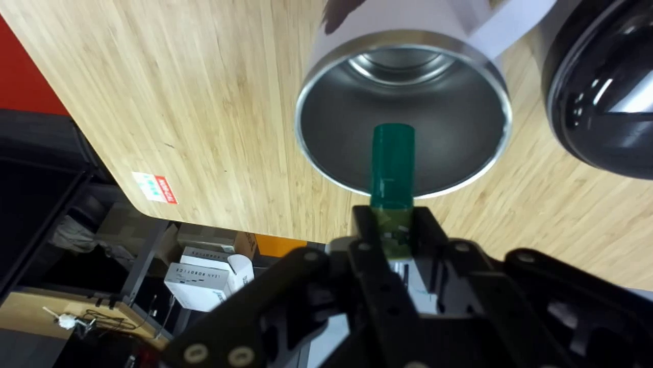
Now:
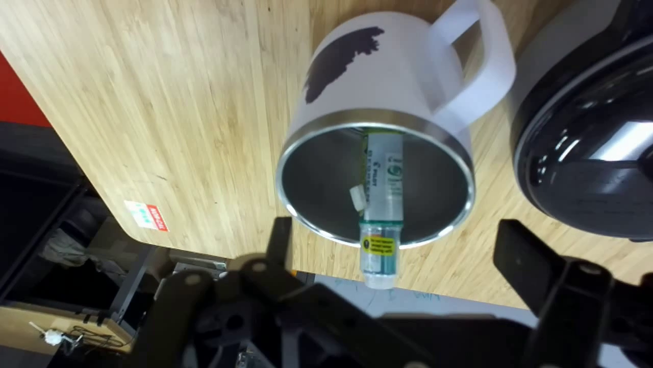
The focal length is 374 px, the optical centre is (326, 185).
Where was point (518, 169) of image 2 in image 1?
[552, 110]
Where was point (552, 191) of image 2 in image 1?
[588, 136]
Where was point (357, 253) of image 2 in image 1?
hidden
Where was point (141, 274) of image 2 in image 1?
[150, 258]
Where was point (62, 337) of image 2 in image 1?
[75, 321]
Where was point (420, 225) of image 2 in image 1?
[444, 173]
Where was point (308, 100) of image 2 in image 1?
[328, 32]
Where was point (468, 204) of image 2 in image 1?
[502, 145]
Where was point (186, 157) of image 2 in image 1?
[194, 121]
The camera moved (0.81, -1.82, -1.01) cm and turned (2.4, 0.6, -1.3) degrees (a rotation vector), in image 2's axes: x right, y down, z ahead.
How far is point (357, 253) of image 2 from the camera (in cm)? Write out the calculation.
Match in image 1: hidden, so can't triangulate
Estimated depth ≈ 39.6 cm
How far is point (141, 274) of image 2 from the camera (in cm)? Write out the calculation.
Match in image 1: (150, 258)
Lens distortion: small
With the camera's turn undone = (150, 258) rotated by (-2.4, -0.6, 1.3) degrees = (142, 271)
Disparity in y = 271 − 274 = -3 px, too small to triangulate
Estimated depth ≈ 174.1 cm
